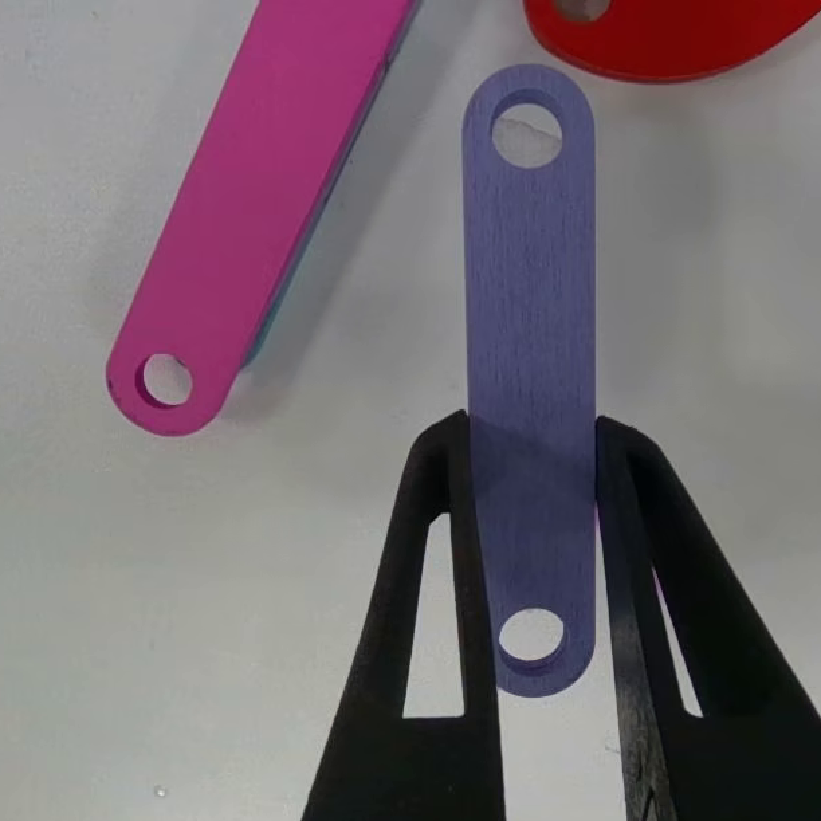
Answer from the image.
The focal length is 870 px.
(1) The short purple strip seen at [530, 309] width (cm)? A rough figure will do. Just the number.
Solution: 2
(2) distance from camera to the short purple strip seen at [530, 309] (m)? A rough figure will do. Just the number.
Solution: 0.12
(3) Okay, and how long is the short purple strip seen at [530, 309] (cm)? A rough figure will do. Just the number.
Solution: 9
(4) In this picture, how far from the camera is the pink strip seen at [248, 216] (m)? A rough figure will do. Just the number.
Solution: 0.14
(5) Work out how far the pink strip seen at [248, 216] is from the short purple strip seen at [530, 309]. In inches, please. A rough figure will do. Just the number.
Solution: 2
